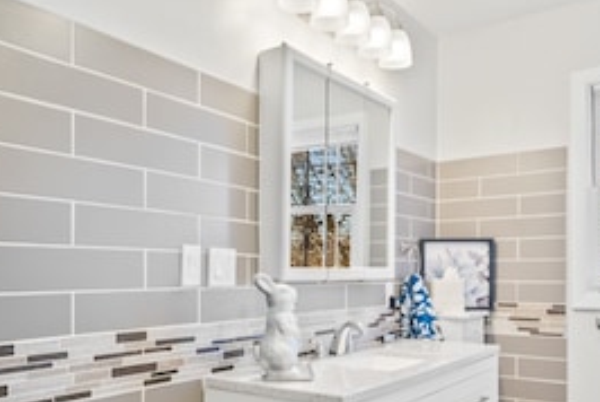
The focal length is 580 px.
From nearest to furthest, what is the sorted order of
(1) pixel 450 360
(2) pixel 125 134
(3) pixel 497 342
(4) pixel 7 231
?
(4) pixel 7 231 < (2) pixel 125 134 < (1) pixel 450 360 < (3) pixel 497 342

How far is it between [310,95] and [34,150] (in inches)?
40.5

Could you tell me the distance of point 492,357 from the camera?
229 cm

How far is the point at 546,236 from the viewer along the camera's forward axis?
9.08ft

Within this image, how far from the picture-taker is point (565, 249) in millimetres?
2711

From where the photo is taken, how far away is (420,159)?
295 cm

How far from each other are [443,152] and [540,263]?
2.43 feet

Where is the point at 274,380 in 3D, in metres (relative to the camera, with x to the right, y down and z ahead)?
(-0.07, 0.50, 1.56)

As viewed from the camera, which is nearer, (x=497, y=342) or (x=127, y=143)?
(x=127, y=143)

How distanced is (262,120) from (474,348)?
1.19 metres

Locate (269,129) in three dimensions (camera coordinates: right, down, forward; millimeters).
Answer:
(-102, -214, 1917)

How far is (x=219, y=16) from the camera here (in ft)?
6.03

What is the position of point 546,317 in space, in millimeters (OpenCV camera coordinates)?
(1144, 556, 2722)

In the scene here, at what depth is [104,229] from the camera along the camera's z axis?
55.9 inches

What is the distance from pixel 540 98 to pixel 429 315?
1.17 metres

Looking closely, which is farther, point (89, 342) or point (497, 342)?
point (497, 342)

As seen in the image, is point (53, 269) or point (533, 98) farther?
point (533, 98)

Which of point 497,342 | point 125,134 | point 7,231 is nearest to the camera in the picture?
point 7,231

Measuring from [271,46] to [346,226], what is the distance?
2.31 ft

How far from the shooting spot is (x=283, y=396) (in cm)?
144

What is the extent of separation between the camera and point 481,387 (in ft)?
7.15

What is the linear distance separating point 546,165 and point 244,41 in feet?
5.37

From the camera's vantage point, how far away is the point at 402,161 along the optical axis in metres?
2.79
